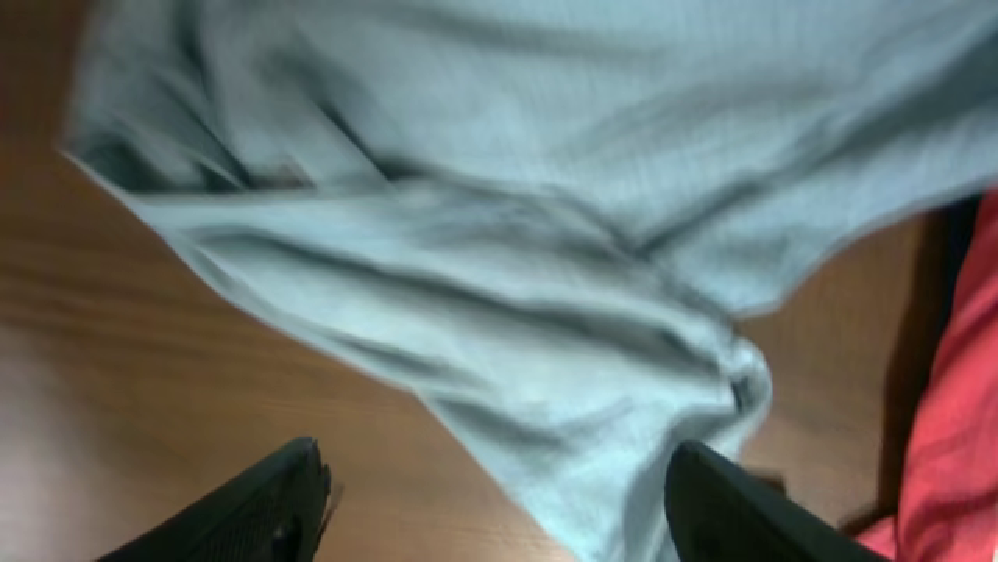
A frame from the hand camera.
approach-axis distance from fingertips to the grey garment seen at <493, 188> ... 152 mm
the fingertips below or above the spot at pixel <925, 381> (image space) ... Below
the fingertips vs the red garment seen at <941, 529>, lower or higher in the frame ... Higher
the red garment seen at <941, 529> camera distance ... 228 mm
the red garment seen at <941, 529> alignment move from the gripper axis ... Right: 202 mm, down: 127 mm
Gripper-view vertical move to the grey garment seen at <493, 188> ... Up
